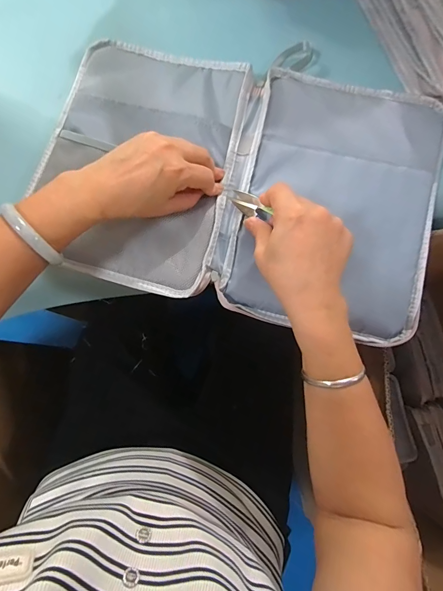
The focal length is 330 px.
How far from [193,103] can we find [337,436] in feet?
1.264

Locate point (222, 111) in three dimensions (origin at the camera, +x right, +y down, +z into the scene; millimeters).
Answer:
(1, -213, 379)

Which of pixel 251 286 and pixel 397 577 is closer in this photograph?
pixel 397 577

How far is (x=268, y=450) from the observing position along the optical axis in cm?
44.1

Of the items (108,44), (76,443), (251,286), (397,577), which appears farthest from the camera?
(76,443)

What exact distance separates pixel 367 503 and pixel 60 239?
1.137 feet

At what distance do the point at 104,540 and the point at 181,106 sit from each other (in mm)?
429

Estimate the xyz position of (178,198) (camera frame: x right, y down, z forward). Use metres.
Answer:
(-0.044, -0.101, 0.336)

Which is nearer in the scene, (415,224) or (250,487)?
(415,224)

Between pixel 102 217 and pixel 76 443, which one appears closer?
pixel 102 217

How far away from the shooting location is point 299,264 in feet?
0.912

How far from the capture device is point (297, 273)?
27.9 cm

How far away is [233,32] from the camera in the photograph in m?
0.463

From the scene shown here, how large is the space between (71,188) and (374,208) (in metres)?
0.309

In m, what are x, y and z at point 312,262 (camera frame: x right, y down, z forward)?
(0.077, -0.028, 0.276)

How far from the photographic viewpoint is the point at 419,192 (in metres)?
0.368

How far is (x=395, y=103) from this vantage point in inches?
14.96

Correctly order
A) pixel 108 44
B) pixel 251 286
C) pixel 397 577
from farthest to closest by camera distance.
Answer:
pixel 108 44 → pixel 251 286 → pixel 397 577

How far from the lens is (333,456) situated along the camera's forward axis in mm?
283

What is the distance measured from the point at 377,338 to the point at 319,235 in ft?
0.528

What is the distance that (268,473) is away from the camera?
0.428 m

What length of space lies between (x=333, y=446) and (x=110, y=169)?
313mm

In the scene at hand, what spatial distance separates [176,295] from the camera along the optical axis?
0.344 metres
